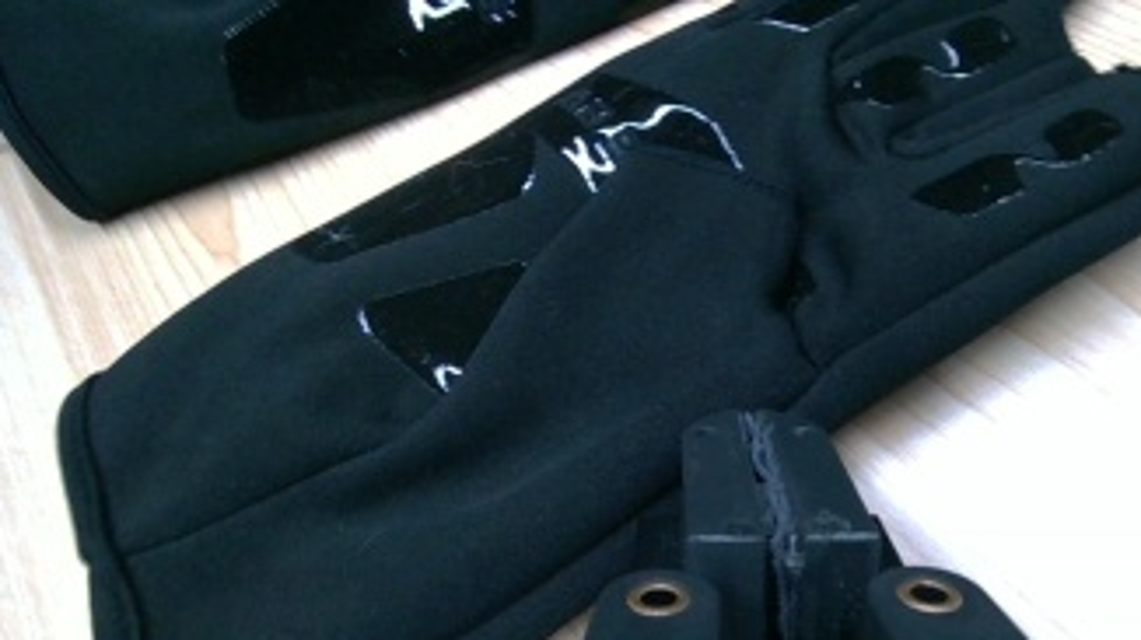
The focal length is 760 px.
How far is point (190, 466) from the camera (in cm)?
11.0
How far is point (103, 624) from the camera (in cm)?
10.1
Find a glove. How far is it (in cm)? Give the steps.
Location: (369, 452)
Edges: (96, 626), (1080, 64)
Span in pixels = sqrt((1080 - 96)**2 + (626 - 64)**2) = 1133 px
True span ~ 17.1 cm
Distance = focal length * true span / span in pixels = 760 * 17.1 / 1133 = 11.5 cm
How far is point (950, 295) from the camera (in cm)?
11.6
